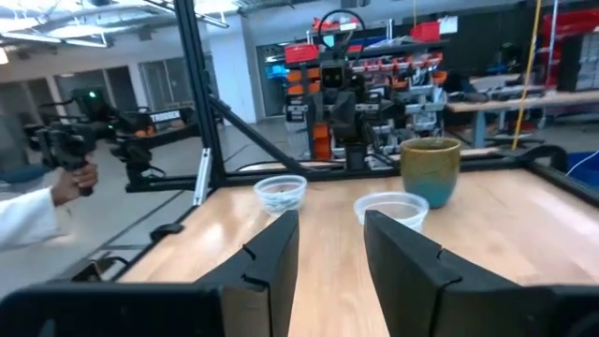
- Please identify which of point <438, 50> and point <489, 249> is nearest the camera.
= point <489, 249>
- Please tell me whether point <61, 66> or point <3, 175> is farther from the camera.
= point <61, 66>
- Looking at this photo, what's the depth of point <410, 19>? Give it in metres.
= 4.50
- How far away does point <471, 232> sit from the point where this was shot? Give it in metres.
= 0.45
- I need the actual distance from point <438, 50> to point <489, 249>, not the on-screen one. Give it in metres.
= 2.06
